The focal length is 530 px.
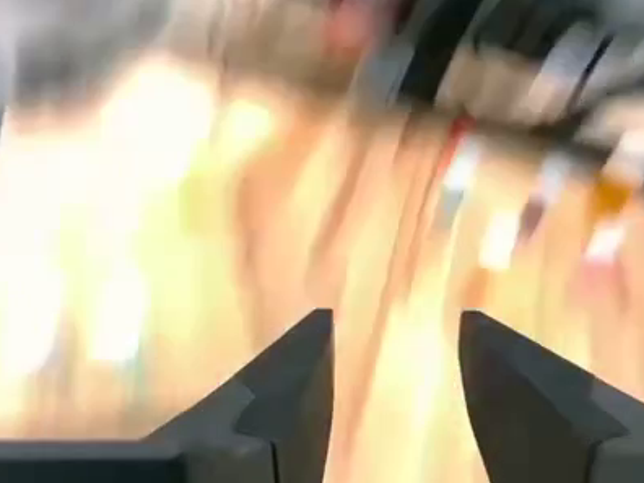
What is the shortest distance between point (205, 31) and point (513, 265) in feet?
1.578

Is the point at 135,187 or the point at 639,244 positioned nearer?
the point at 135,187

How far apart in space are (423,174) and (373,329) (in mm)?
208

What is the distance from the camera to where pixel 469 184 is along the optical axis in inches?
22.25

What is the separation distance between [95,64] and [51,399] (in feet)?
1.427

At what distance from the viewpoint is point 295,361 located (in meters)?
0.080

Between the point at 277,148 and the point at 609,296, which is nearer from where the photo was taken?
the point at 609,296

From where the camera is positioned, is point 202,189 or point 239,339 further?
point 202,189

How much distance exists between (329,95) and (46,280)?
38.8cm

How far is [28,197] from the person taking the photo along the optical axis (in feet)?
1.392

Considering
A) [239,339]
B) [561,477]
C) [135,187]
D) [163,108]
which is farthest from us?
[163,108]

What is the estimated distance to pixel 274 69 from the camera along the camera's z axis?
0.660 metres

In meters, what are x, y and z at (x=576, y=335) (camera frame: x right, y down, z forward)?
(0.224, 0.083, 0.450)

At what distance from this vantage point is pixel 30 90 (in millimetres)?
573

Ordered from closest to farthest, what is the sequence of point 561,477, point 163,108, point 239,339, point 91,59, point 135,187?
1. point 561,477
2. point 239,339
3. point 135,187
4. point 163,108
5. point 91,59

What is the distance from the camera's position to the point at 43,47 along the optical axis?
2.049 feet

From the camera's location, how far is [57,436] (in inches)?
12.16

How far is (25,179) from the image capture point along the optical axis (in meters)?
0.436

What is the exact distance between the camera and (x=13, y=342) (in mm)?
344

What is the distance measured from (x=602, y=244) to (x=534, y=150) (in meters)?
0.150

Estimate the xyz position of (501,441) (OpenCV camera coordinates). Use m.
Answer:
(0.029, 0.032, 0.082)

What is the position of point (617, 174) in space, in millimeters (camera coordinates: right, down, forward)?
(326, -74, 562)

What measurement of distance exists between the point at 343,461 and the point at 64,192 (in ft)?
0.986
